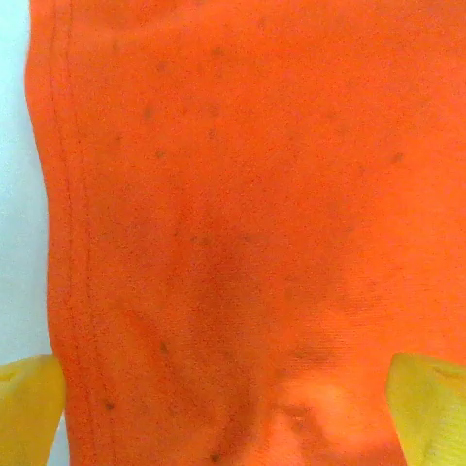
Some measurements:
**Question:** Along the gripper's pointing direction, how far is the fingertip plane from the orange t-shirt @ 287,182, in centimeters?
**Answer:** 6.9 centimeters

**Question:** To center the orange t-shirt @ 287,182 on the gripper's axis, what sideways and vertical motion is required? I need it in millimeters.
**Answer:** 24 millimeters right and 27 millimeters up

